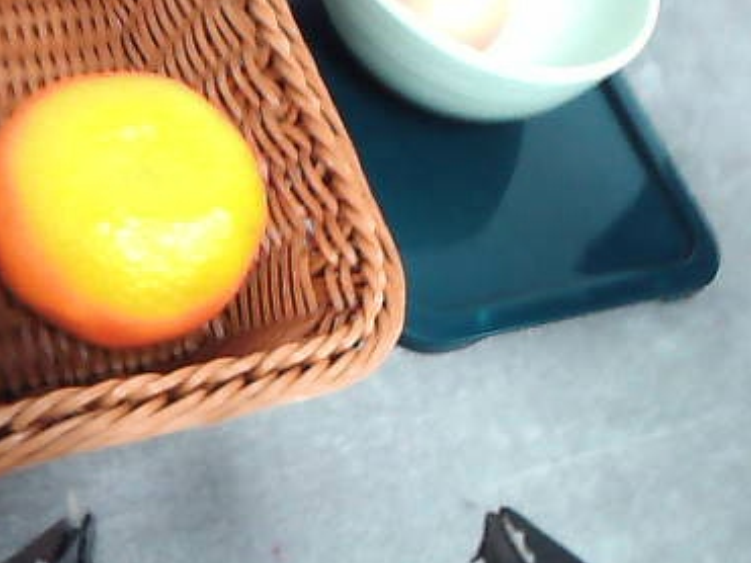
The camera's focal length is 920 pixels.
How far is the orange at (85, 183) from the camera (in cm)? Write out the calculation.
Physical size ≈ 7.2 cm
Edges: (0, 132), (241, 277)
Apparent size = √((241 - 0)² + (277 - 132)²) = 281 px
Depth = focal length · physical size / apparent size = 920 · 7.2 / 281 = 23.6 cm
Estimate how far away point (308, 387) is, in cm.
23.1
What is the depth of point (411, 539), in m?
0.291
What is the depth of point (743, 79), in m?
0.455
